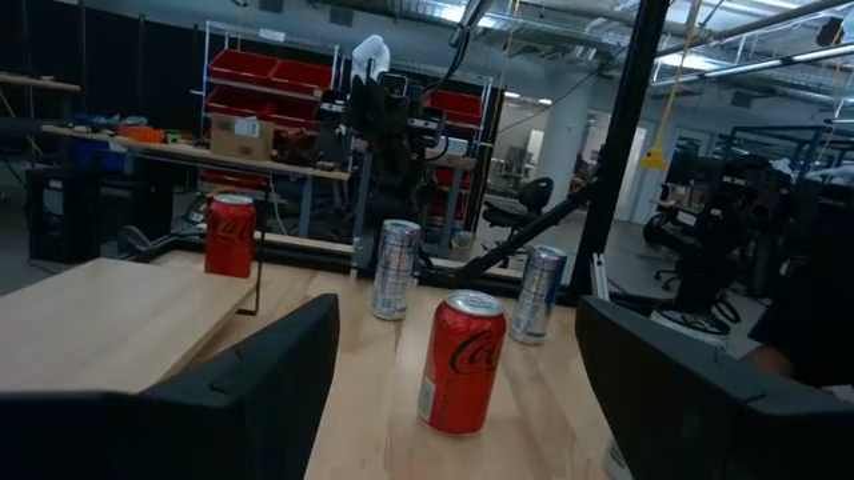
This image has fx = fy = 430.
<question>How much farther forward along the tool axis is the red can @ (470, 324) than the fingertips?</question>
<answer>22.1 cm</answer>
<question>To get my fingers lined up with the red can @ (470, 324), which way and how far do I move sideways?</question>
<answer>right: 2.3 cm</answer>
